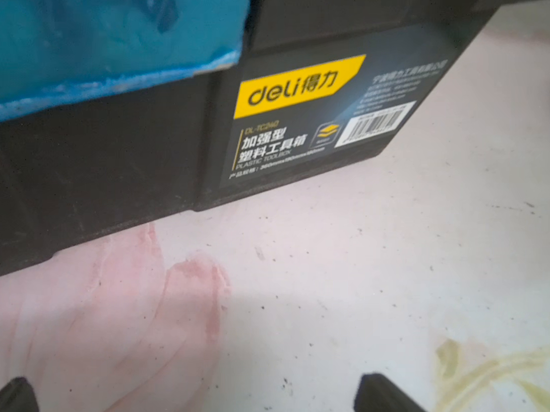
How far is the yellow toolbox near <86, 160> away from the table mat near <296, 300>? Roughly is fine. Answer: 110 millimetres
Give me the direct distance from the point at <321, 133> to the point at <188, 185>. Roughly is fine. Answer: 66 millimetres
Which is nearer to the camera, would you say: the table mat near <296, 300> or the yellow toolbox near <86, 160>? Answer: the yellow toolbox
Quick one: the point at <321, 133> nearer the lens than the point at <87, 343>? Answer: no
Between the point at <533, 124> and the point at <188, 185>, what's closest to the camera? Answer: the point at <188, 185>
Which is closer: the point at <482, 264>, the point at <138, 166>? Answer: the point at <138, 166>
